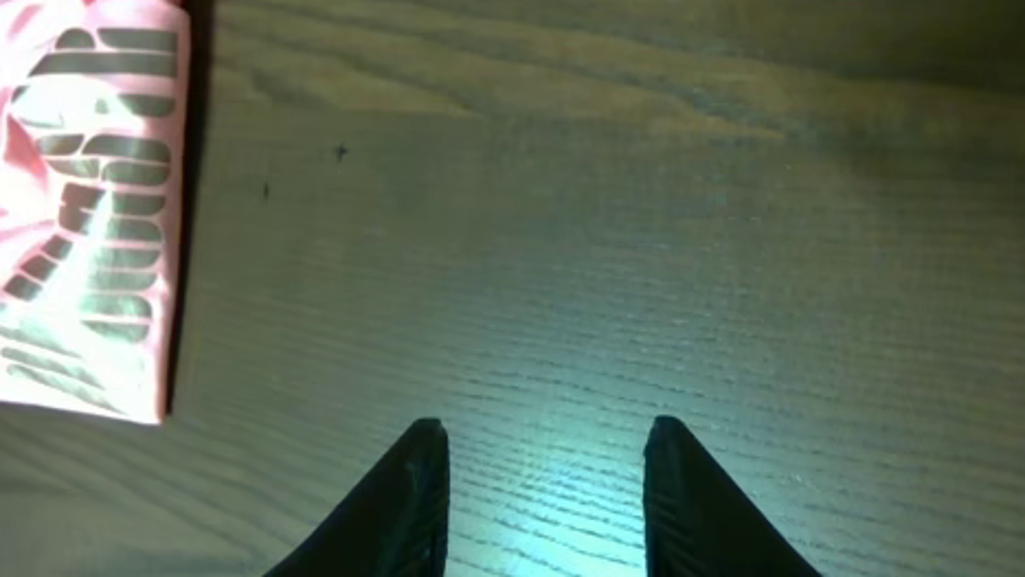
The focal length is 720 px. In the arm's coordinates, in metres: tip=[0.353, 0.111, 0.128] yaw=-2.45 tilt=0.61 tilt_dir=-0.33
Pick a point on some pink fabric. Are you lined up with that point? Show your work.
Pink fabric: at (18, 86)
Where the gripper would land if lowered straight down: (698, 358)
Offset right in the picture ≈ -0.286 m
Offset up in the picture ≈ 0.104 m
Picture right, in the arm's axes = (cos(yaw), sin(yaw)) = (cos(-2.45), sin(-2.45)) = (-0.770, -0.638)
Picture up, in the arm's axes = (-sin(yaw), cos(yaw)) = (0.638, -0.770)
Move = offset right × picture right + offset up × picture up = -0.286 × (-0.770, -0.638) + 0.104 × (0.638, -0.770) = (0.287, 0.102) m
Target = tip + move = (0.353, 0.111) + (0.287, 0.102) = (0.640, 0.213) m
Length of the move = √(0.287² + 0.102²) = 0.305 m
Lined up (within 0.02 m)? 0.305 ≥ 0.02, so no
